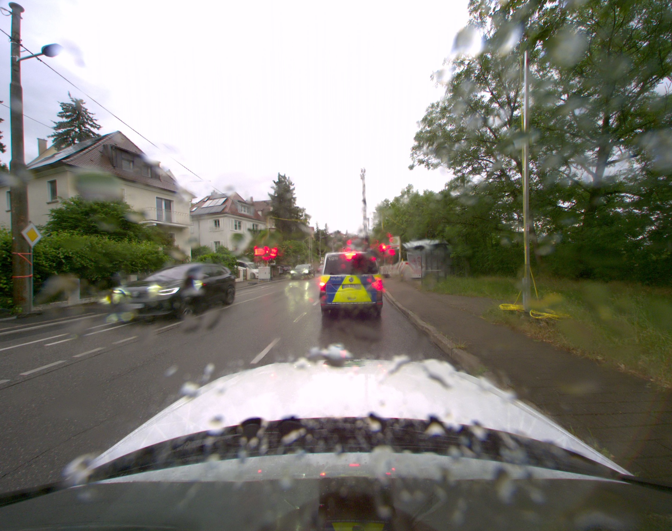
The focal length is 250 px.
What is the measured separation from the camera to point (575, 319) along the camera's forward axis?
4.26 metres

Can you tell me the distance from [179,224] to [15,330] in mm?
18276

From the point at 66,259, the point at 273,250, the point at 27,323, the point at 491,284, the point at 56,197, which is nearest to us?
the point at 27,323

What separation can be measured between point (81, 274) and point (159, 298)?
19.2 ft

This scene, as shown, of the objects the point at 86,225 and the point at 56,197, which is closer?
the point at 86,225

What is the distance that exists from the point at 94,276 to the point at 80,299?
1043 mm

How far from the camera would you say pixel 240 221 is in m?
37.1

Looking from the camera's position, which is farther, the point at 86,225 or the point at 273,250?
the point at 273,250

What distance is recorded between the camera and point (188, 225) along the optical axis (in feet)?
76.4

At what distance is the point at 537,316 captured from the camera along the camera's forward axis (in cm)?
434

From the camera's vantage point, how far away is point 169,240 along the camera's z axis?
831 inches

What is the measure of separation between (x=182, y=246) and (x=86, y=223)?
1055 cm

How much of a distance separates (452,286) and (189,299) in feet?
35.1

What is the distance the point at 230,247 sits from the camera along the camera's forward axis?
3493cm

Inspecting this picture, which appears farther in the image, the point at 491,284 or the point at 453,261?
the point at 453,261

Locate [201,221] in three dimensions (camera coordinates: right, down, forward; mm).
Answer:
(-19727, -5908, 35720)

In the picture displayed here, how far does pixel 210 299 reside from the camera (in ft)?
28.2

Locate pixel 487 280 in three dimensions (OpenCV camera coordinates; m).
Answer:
(7.29, 0.83, 12.54)

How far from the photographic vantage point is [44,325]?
647cm

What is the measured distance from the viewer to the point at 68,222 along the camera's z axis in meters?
13.4

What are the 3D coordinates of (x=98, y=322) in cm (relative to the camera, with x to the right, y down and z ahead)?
(-681, 163, 708)

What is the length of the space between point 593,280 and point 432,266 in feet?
26.2

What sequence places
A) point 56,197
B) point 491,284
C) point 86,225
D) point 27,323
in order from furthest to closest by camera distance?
point 56,197, point 86,225, point 491,284, point 27,323
